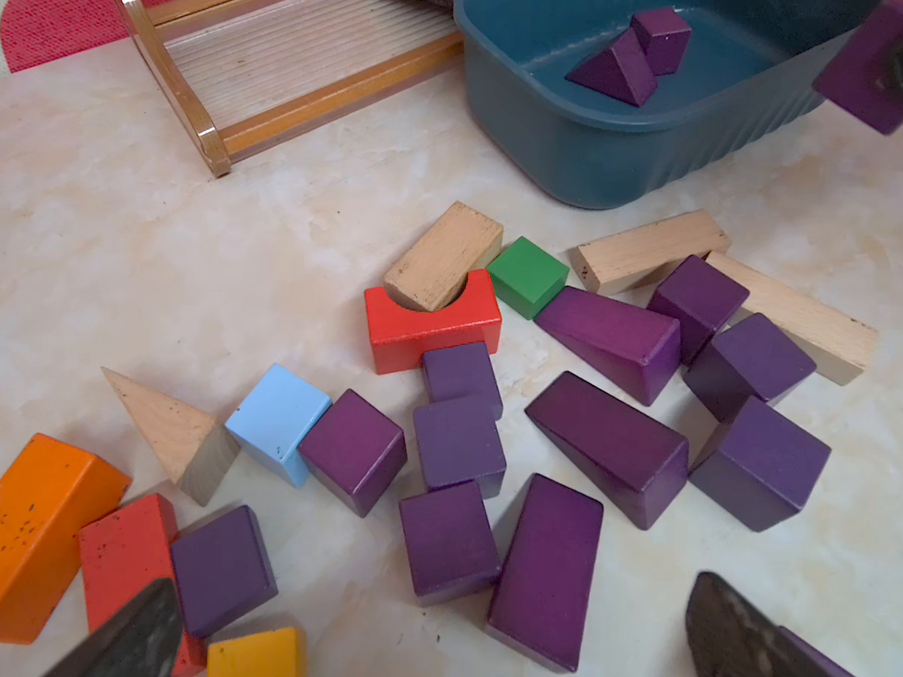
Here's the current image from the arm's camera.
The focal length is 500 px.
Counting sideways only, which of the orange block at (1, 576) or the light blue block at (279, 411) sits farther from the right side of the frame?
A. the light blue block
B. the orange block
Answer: B
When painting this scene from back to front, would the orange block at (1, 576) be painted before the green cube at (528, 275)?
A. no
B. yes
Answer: A
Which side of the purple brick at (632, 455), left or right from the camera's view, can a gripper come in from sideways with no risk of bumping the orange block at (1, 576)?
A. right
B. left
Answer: A
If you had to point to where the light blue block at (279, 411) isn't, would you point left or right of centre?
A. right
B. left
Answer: A
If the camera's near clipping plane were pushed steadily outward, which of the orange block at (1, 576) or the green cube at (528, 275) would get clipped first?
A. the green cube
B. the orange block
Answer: B
